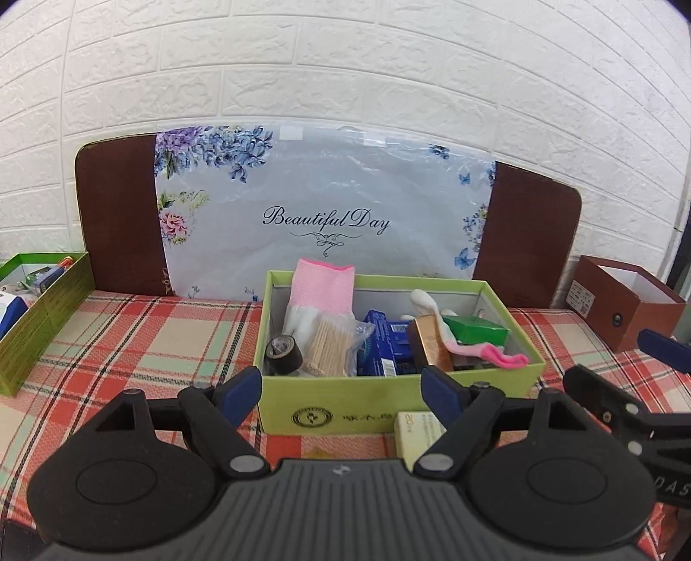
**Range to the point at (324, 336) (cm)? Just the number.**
32.7

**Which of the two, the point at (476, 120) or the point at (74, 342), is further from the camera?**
point at (476, 120)

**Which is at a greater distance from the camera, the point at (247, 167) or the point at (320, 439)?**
point at (247, 167)

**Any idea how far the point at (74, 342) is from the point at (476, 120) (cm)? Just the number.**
67.3

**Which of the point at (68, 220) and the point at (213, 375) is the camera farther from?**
point at (68, 220)

